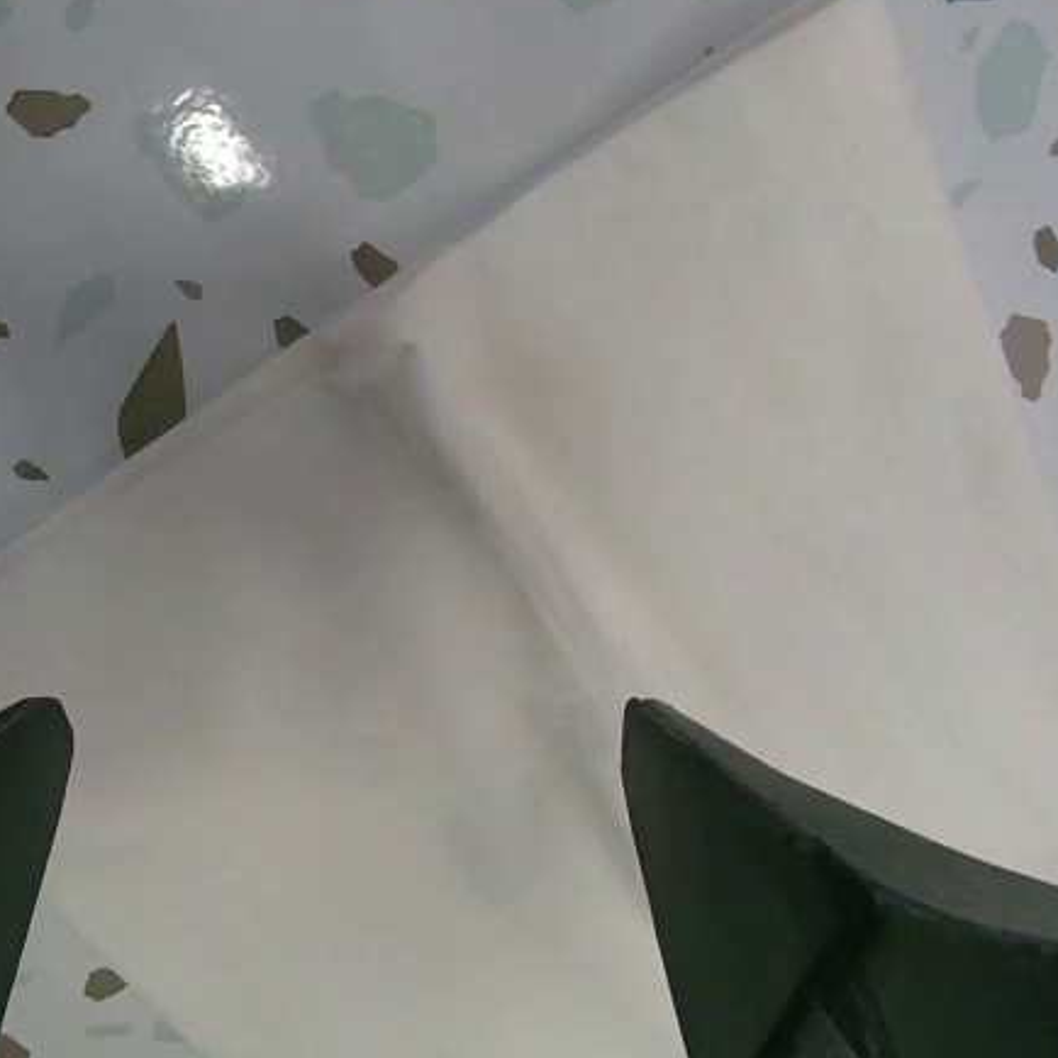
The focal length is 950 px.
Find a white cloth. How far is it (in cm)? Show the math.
Pixel: (678, 442)
Endpoints: (135, 980), (1022, 431)
Span in the image = √((1022 - 135)² + (980 - 431)²) = 1043 px
True span ≈ 24.2 cm
Depth = focal length · true span / span in the image = 950 · 24.2 / 1043 = 22.0 cm
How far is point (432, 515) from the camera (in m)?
0.199
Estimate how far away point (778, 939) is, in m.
0.089
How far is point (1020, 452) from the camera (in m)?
0.219
